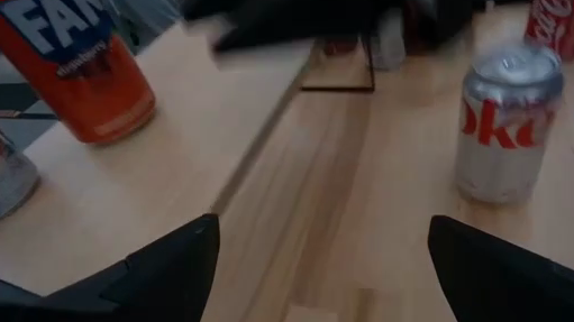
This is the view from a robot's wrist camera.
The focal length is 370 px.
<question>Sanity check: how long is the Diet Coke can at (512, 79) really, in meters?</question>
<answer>around 0.129 m</answer>
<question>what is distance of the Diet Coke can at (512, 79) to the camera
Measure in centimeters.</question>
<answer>around 24.3 cm</answer>
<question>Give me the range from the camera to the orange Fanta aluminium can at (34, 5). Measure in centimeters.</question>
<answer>around 19.5 cm</answer>
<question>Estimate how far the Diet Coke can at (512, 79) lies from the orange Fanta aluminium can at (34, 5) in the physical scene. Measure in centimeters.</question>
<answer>around 29.4 cm</answer>
